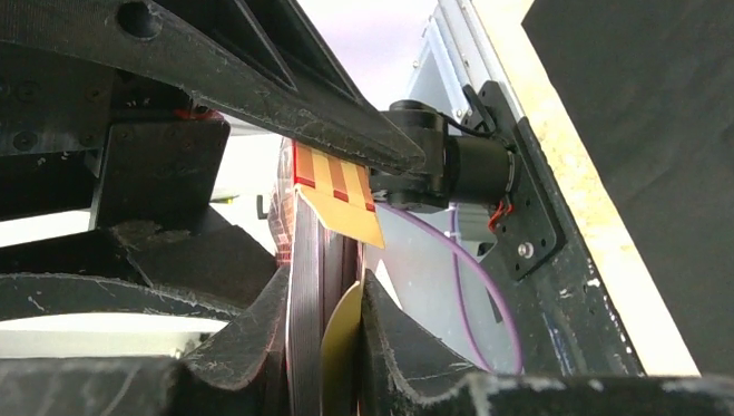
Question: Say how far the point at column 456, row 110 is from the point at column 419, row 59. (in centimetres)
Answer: Roughly 15.7 centimetres in a straight line.

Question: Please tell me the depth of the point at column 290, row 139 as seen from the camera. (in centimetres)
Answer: Around 13.4 centimetres.

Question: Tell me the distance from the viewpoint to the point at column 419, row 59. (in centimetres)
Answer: I'd say 69.0 centimetres.

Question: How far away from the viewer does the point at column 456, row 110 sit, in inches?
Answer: Around 22.4 inches.

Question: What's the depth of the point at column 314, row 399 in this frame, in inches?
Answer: The depth is 3.6 inches.

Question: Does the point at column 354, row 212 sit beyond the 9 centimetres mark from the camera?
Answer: Yep.

